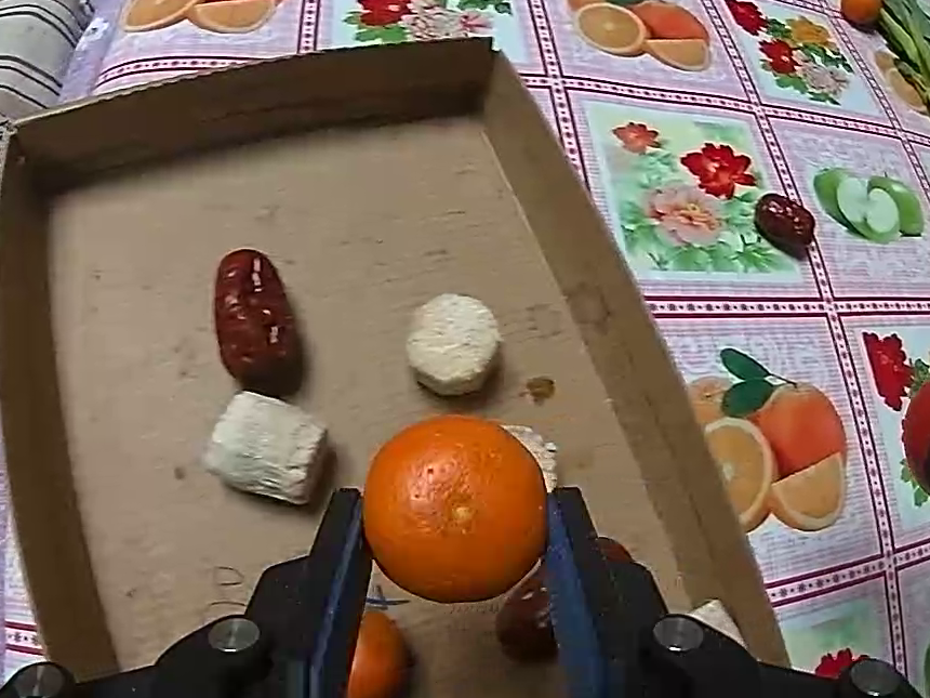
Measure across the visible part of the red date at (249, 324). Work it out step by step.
Physical size ≈ 2.6 cm
Opposite edges: (216, 332), (293, 314)
Apparent size = √((293 - 216)² + (332 - 314)²) = 79 px
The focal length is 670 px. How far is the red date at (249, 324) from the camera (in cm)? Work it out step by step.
Depth = focal length × physical size / apparent size = 670 × 2.6 / 79 = 22.1 cm
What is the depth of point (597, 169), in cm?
29.6
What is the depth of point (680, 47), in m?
0.346
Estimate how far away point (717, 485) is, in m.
0.207
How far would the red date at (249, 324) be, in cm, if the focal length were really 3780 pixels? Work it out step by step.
Depth = focal length × physical size / apparent size = 3780 × 2.6 / 79 = 124.4 cm
